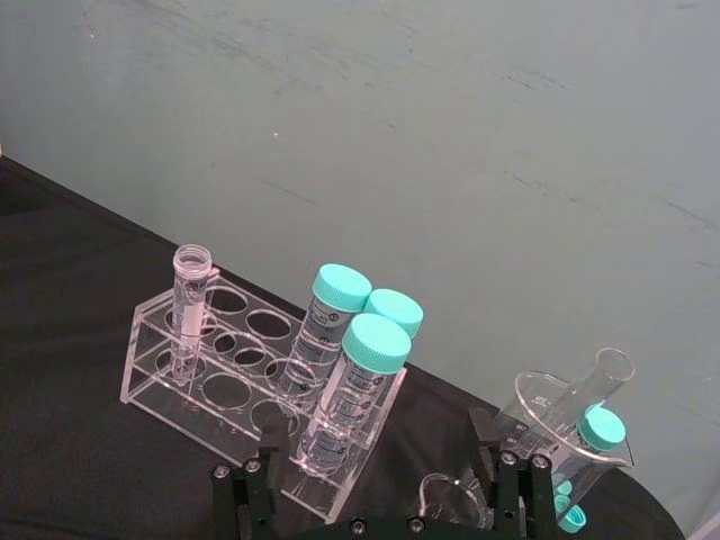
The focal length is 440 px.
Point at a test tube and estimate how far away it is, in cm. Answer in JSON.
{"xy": [191, 261], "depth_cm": 22.7}
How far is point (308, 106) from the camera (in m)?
0.74
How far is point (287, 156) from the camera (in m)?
0.78
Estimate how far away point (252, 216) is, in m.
0.84
